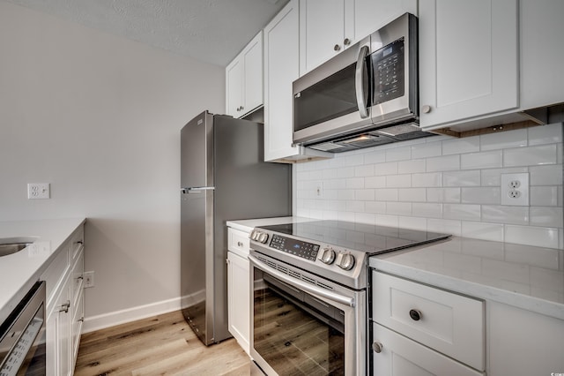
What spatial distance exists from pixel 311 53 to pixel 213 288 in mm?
1734

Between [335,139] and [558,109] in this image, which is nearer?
[558,109]

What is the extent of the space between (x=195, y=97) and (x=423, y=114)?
7.33 feet

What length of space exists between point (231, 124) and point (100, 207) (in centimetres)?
134

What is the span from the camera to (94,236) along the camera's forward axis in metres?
2.22

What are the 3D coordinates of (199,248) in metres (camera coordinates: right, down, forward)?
(-0.64, 0.47, 2.05)

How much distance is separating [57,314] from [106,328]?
143 cm

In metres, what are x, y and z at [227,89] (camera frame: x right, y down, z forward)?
(-0.58, -1.05, 2.83)

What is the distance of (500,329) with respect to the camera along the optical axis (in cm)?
67

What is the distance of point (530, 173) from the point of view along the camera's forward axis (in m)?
1.08

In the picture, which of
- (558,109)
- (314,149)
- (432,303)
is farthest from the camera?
(314,149)

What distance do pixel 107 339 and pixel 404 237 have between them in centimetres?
231

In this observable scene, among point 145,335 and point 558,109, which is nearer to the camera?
point 558,109

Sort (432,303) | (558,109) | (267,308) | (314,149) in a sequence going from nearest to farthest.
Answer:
1. (432,303)
2. (558,109)
3. (267,308)
4. (314,149)

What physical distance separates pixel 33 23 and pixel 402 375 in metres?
3.17

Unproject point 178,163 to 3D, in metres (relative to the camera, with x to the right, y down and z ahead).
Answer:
(-1.00, -0.23, 2.56)

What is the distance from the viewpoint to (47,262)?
86 centimetres

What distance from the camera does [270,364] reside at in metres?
1.42

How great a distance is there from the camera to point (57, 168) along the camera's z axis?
2088 mm

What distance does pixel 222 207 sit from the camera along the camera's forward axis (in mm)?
1948

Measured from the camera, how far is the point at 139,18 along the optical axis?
2.09 meters

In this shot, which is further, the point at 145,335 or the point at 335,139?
the point at 145,335

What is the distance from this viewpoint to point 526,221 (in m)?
1.09
